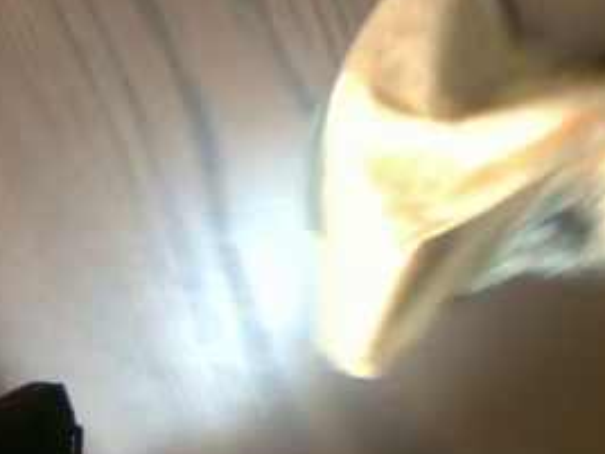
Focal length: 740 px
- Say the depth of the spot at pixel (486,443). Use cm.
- 28.2 cm
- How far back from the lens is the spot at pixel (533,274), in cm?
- 26.1 cm
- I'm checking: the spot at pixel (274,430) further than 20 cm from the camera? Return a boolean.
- true
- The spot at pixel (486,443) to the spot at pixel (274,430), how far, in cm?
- 8.7 cm
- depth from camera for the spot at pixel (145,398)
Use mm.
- 333 mm
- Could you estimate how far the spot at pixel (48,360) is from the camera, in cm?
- 34.6 cm
